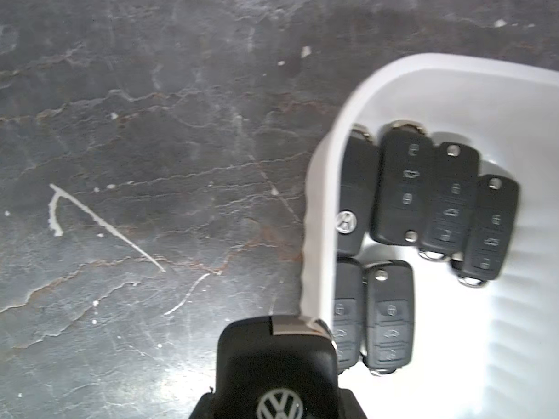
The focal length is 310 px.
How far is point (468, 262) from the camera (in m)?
0.196
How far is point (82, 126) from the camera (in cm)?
15.9
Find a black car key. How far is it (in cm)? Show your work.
Location: (389, 276)
Edges: (388, 372), (390, 261)
Span in pixels = sqrt((390 - 388)^2 + (372 - 261)^2) = 111 px
Actual span ≈ 6.6 cm
Depth = focal length * actual span / span in pixels = 310 * 6.6 / 111 = 18.4 cm
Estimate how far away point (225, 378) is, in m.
0.077
